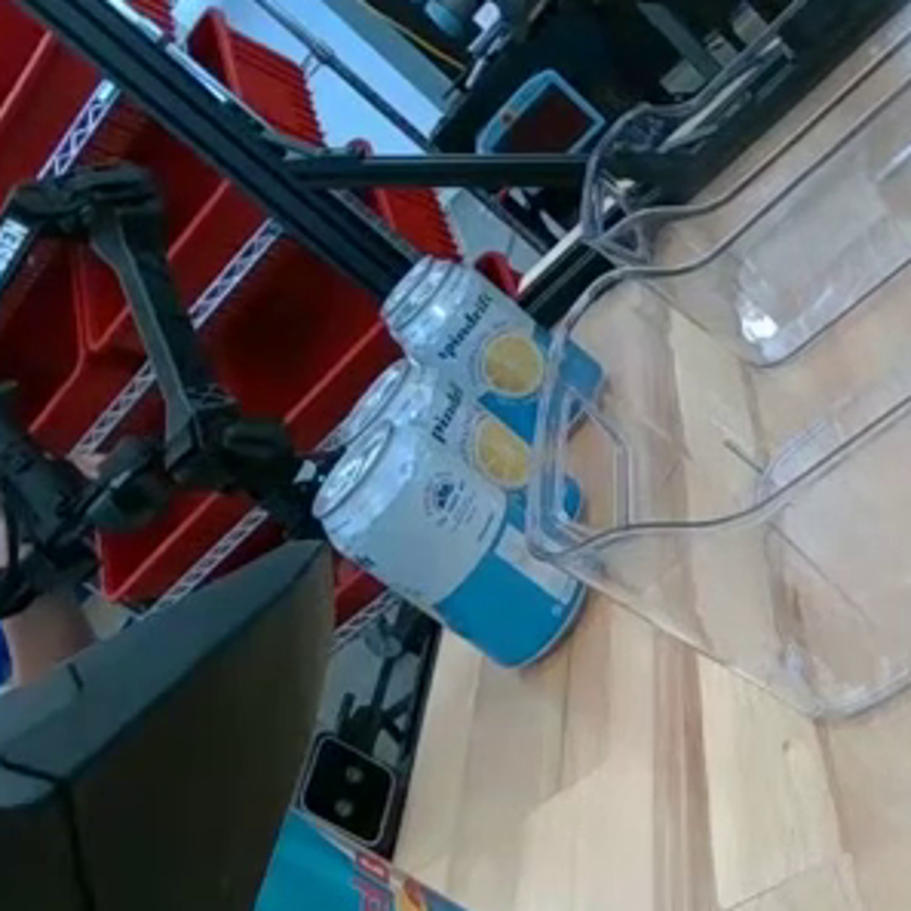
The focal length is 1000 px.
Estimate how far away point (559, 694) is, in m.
0.427
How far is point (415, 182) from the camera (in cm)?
77.8
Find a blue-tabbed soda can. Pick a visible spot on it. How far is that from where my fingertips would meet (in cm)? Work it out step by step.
Where the fingertips would meet: at (636, 572), depth: about 10.9 cm
Blue-tabbed soda can: at (418, 519), depth: about 42.6 cm
Forward = object depth - fingertip depth = 42.6 - 10.9 = 31.7 cm
Right of the fingertips: about -6.2 cm
Down from the fingertips: about 3.1 cm
Distance = sqrt(forward^2 + right^2 + down^2) = sqrt(31.7^2 + (-6.2)^2 + 3.1^2) = 32.4 cm
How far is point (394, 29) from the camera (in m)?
3.575
